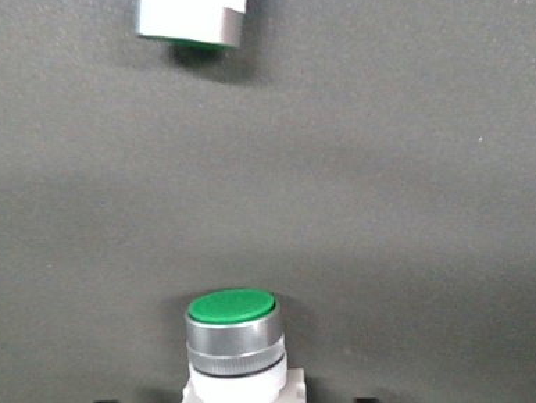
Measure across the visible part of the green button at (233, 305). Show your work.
Physical size: about 2.4 cm
Edges: (189, 313), (274, 299)
Size in pixels = sqrt((274 - 189)^2 + (313 - 299)^2) = 86 px
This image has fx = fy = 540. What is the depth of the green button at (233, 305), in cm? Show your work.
Depth = focal length * physical size / size in pixels = 540 * 2.4 / 86 = 15.1 cm
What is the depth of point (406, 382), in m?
0.170
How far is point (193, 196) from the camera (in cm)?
15.9
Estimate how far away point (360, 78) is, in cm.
14.9
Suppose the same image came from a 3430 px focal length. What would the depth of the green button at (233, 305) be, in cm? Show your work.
Depth = focal length * physical size / size in pixels = 3430 * 2.4 / 86 = 95.7 cm
